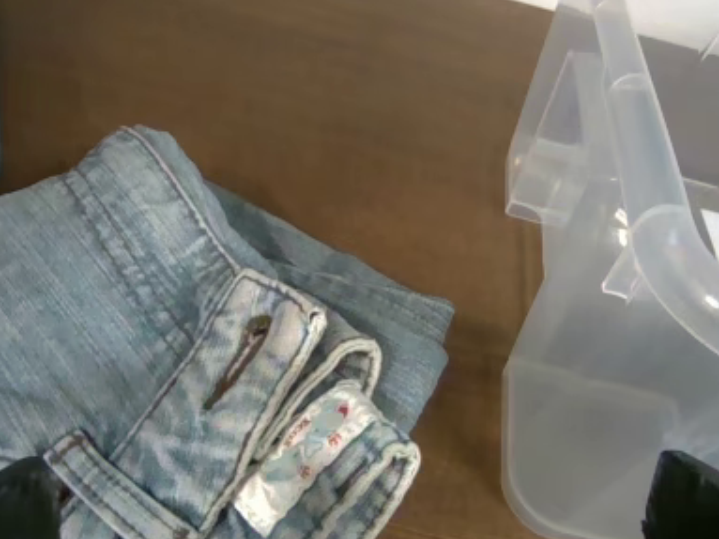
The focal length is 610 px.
Distance from the end of the fingers to the light denim @ (29,335), please. Tell me briefly.
141 millimetres.
